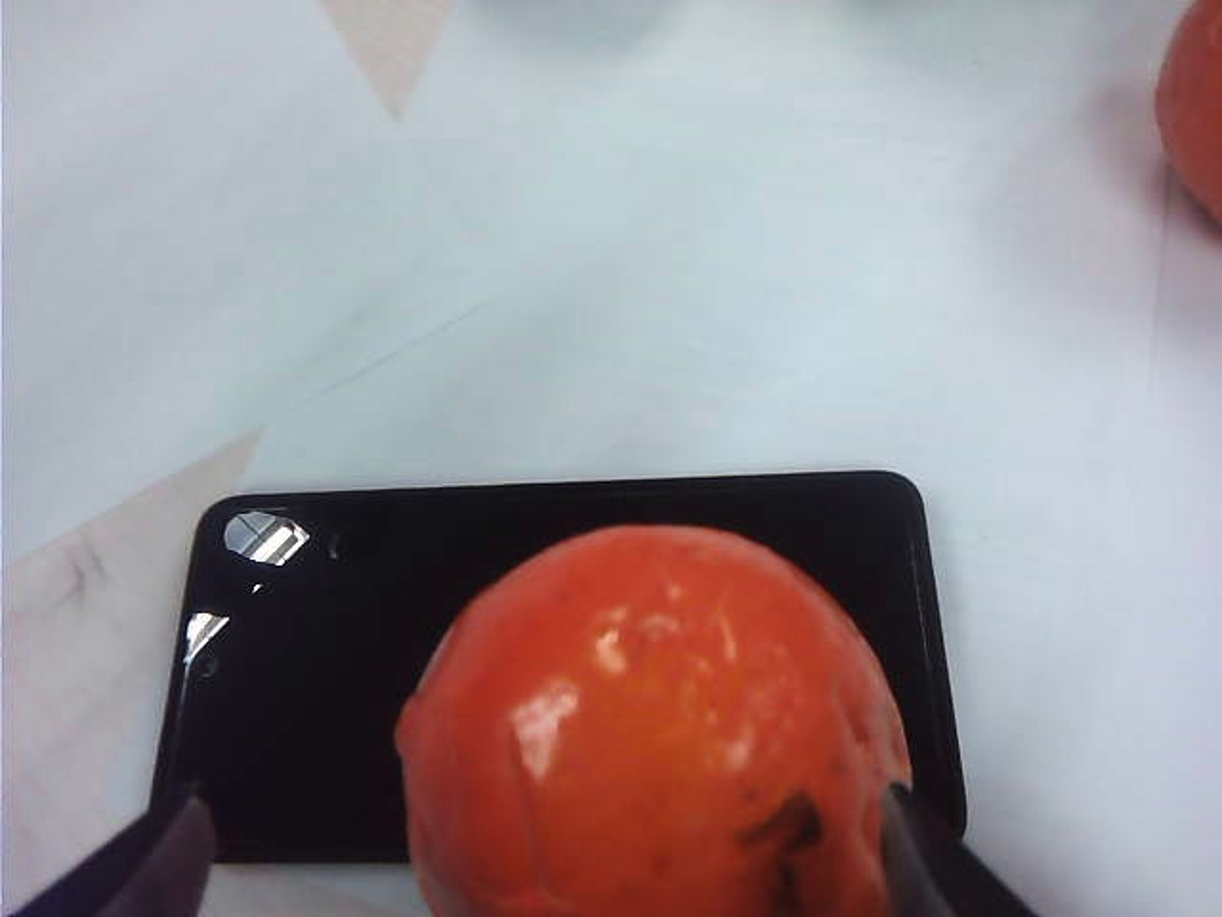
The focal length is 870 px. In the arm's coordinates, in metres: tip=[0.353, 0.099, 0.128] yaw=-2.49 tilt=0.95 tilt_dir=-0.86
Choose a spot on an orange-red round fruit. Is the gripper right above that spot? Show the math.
Orange-red round fruit: pixel (652, 730)
Spot straight below the gripper: (559, 797)
Error right in the image ≈ 0.012 m
Error up in the image ≈ 0.008 m
Image right, in the arm's axes = (cos(yaw), sin(yaw)) = (cos(-2.49), sin(-2.49)) = (-0.795, -0.606)
Image up, in the arm's axes = (-sin(yaw), cos(yaw)) = (0.606, -0.795)
Move = error right * image right + error up * image up = 0.012 * (-0.795, -0.606) + 0.008 * (0.606, -0.795) = (-0.005, -0.014) m
New position = tip + move = (0.353, 0.099) + (-0.005, -0.014) = (0.348, 0.085) m
Length of the move = sqrt((-0.005)^2 + (-0.014)^2) = 0.015 m
Lined up (within 0.02 m)? 0.015 < 0.02, so yes
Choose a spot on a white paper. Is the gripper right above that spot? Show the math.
White paper: pixel (745, 237)
Spot straight below the gripper: (559, 797)
Error right in the image ≈ 0.032 m
Error up in the image ≈ 0.142 m
Image right, in the arm's axes = (cos(yaw), sin(yaw)) = (cos(-2.49), sin(-2.49)) = (-0.795, -0.606)
Image up, in the arm's axes = (-sin(yaw), cos(yaw)) = (0.606, -0.795)
Move = error right * image right + error up * image up = 0.032 * (-0.795, -0.606) + 0.142 * (0.606, -0.795) = (0.061, -0.132) m
New position = tip + move = (0.353, 0.099) + (0.061, -0.132) = (0.414, -0.033) m
Length of the move = sqrt(0.061^2 + (-0.132)^2) = 0.145 m
Lined up (within 0.02 m)? 0.145 >= 0.02, so no
